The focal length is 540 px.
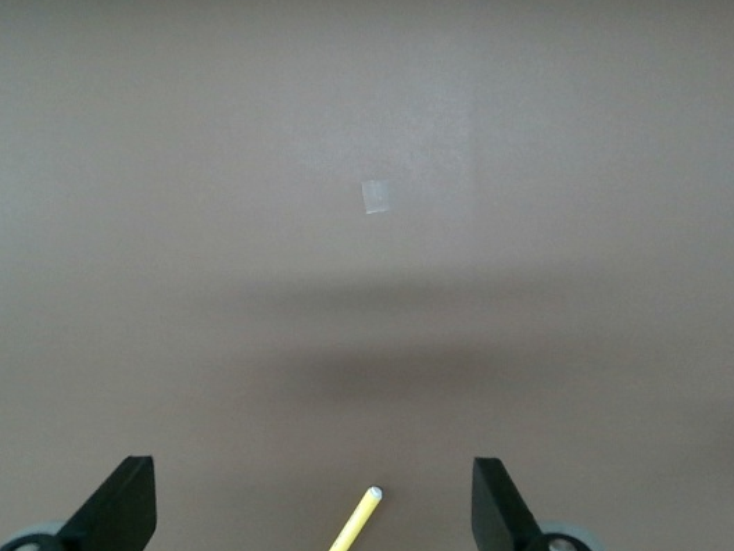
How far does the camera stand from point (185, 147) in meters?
0.519

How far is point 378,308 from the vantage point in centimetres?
52.7

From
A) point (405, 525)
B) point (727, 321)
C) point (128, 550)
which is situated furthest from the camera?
point (405, 525)

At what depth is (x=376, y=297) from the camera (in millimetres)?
526

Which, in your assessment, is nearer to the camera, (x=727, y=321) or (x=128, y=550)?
(x=128, y=550)

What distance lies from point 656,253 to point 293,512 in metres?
0.442

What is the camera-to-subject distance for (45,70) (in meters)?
0.518

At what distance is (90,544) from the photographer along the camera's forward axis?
0.114 m

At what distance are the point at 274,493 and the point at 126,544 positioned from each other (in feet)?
1.518

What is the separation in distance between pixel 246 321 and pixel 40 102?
0.994 feet

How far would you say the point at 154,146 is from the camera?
0.521 meters

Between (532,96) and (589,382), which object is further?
(589,382)

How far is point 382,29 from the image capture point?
49.0 centimetres

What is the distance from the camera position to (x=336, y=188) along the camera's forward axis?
51.4cm

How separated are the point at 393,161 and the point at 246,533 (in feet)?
1.374

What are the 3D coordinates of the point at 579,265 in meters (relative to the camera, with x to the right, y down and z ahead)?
(0.197, -0.009, 0.507)

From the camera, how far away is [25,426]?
1.891 ft

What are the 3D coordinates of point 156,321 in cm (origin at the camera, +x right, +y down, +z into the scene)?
(-21.8, 4.7, 54.7)

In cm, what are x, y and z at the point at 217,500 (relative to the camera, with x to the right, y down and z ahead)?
(-16.0, 24.0, 57.1)

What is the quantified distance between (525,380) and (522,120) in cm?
24.6

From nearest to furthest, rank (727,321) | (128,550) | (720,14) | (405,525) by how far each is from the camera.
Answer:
(128,550) < (720,14) < (727,321) < (405,525)

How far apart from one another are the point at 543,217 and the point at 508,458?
0.239 meters
